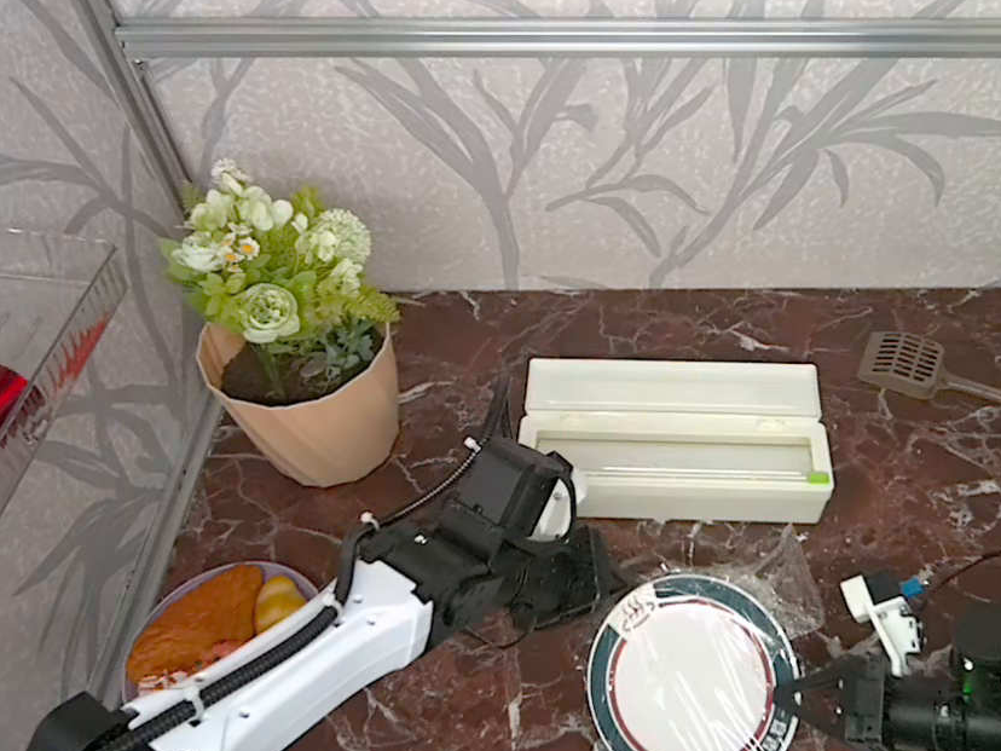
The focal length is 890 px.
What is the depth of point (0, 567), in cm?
81.9
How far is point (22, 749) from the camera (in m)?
0.843
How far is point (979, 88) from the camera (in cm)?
104.2
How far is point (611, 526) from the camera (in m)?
1.005
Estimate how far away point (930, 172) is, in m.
1.134
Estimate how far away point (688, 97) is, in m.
1.050
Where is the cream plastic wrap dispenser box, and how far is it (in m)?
(669, 440), 0.972 m
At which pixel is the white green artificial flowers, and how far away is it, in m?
(276, 278), 0.854 m
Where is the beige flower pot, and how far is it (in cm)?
(341, 435), 93.3 cm
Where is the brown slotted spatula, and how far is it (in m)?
(912, 365), 1.122 m
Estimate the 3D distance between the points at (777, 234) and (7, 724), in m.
1.010
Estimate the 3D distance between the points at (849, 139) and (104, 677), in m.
1.040
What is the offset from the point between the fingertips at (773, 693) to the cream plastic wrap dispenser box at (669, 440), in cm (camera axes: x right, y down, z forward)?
-7.6, -19.8, 21.8
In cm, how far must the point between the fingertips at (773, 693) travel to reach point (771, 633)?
4.9
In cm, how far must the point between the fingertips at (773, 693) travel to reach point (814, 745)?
14.2
